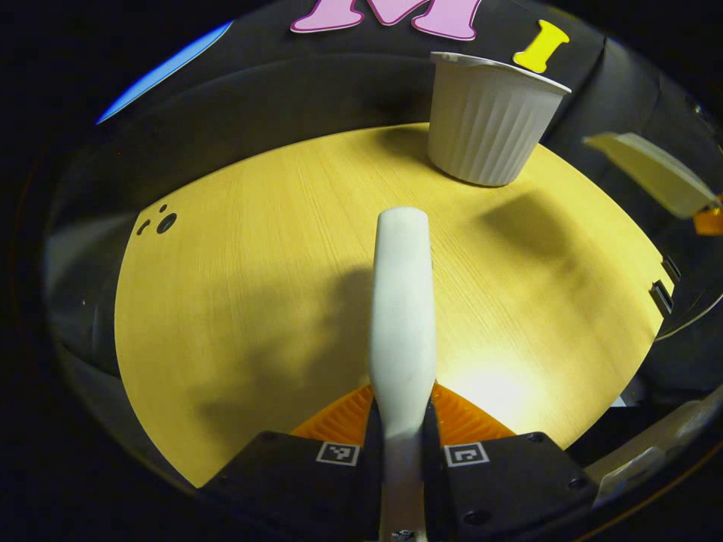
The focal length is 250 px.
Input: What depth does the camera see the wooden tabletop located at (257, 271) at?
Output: 0.274 meters
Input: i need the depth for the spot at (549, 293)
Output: 0.229 meters
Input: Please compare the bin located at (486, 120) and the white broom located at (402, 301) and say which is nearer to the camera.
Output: the white broom
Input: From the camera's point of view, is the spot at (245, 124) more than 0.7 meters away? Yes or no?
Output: no
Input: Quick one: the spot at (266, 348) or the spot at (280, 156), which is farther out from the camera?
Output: the spot at (280, 156)
